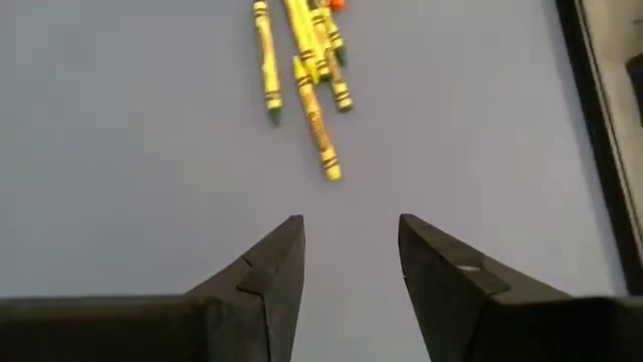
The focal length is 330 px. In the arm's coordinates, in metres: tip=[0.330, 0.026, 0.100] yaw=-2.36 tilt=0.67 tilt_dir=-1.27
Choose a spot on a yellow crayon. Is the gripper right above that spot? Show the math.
Yellow crayon: pixel (306, 53)
Going straight down, the gripper lands at: (276, 245)
Gap right in the picture ≈ 0.014 m
Gap up in the picture ≈ 0.135 m
Picture right, in the arm's axes = (cos(yaw), sin(yaw)) = (cos(-2.36), sin(-2.36)) = (-0.710, -0.704)
Picture up, in the arm's axes = (-sin(yaw), cos(yaw)) = (0.704, -0.710)
Move = gap right × picture right + gap up × picture up = 0.014 × (-0.710, -0.704) + 0.135 × (0.704, -0.710) = (0.085, -0.106) m
New position = tip + move = (0.330, 0.026) + (0.085, -0.106) = (0.415, -0.080) m
Length of the move = √(0.085² + (-0.106)²) = 0.136 m
Lined up (within 0.02 m)? 0.136 ≥ 0.02, so no
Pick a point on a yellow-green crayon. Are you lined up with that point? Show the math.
Yellow-green crayon: pixel (304, 81)
Going straight down, the gripper lands at: (276, 245)
Gap right in the picture ≈ 0.014 m
Gap up in the picture ≈ 0.113 m
Picture right, in the arm's axes = (cos(yaw), sin(yaw)) = (cos(-2.36), sin(-2.36)) = (-0.710, -0.704)
Picture up, in the arm's axes = (-sin(yaw), cos(yaw)) = (0.704, -0.710)
Move = gap right × picture right + gap up × picture up = 0.014 × (-0.710, -0.704) + 0.113 × (0.704, -0.710) = (0.070, -0.090) m
New position = tip + move = (0.330, 0.026) + (0.070, -0.090) = (0.400, -0.064) m
Length of the move = √(0.070² + (-0.090)²) = 0.114 m
Lined up (within 0.02 m)? 0.114 ≥ 0.02, so no
